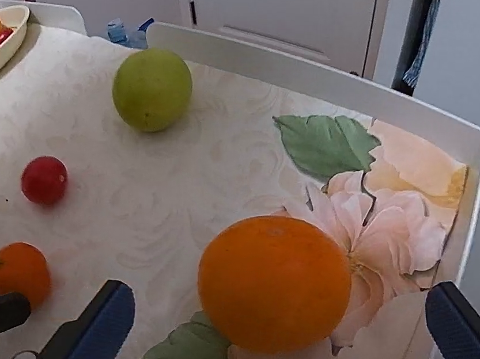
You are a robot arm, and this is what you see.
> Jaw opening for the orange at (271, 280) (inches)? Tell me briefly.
From the image, the width of the orange at (271, 280) is estimated at 2.3 in.
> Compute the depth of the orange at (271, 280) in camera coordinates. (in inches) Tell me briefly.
The depth of the orange at (271, 280) is 4.6 in.
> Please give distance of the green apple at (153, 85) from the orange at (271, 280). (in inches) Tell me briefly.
The distance from the green apple at (153, 85) to the orange at (271, 280) is 5.5 in.
